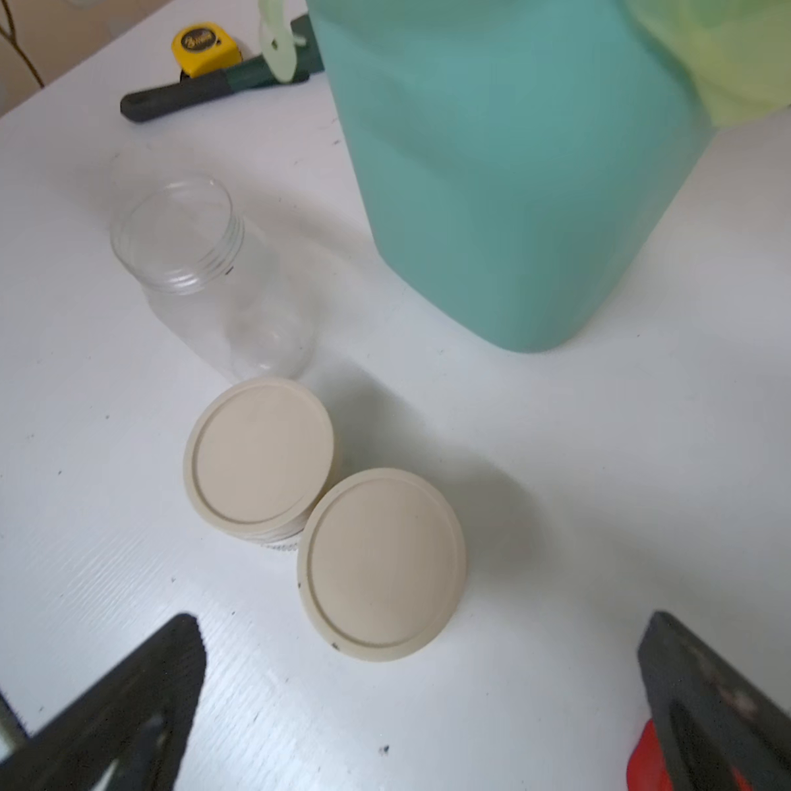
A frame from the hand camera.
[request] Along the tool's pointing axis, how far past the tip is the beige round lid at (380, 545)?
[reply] 9.7 centimetres
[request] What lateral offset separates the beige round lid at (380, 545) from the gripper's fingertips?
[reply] Left 1.8 centimetres
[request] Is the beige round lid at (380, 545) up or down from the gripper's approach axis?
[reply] Down
